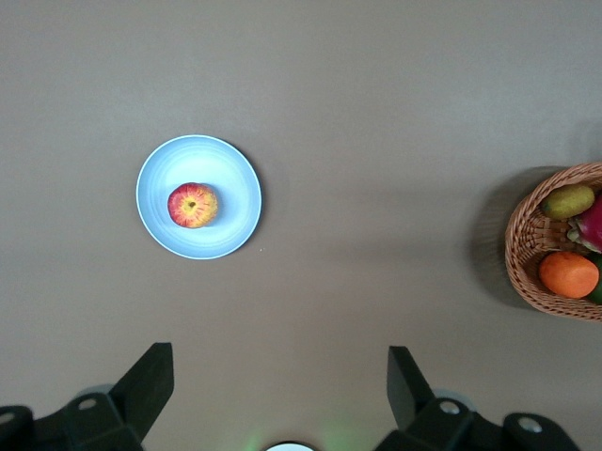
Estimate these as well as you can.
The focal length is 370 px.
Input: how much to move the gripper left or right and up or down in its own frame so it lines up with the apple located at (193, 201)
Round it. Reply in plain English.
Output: Go 15 cm to the left and 7 cm up.
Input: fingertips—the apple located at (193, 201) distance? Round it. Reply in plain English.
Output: approx 42 cm
